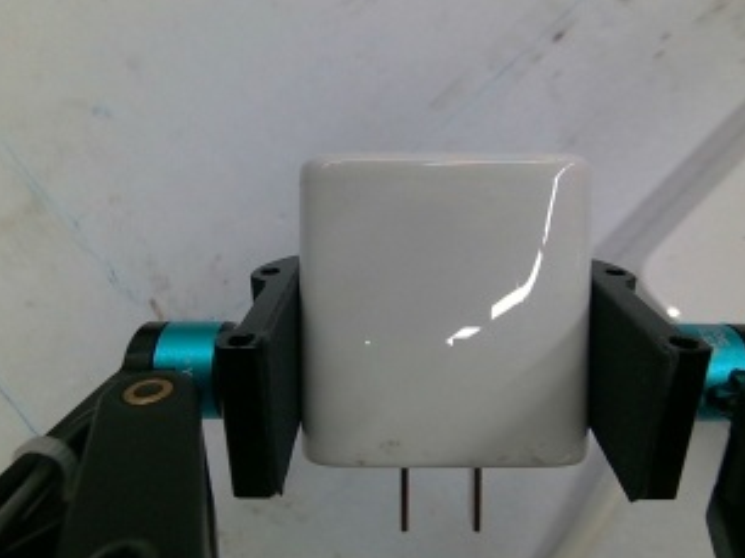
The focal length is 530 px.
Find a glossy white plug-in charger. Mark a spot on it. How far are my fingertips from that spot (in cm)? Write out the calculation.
Where the fingertips would meet: at (436, 299), depth ≈ 11.2 cm
Glossy white plug-in charger: at (444, 252), depth ≈ 8.8 cm
Forward = object depth - fingertip depth = 8.8 - 11.2 = -2.4 cm
Right of the fingertips ≈ -0.1 cm
Down from the fingertips ≈ -0.8 cm
Distance = √(forward² + right² + down²) = √((-2.4)² + (-0.1)² + (-0.8)²) = 2.5 cm
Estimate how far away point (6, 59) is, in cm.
19.8
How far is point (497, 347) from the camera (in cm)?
8.9
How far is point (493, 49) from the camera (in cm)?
20.2
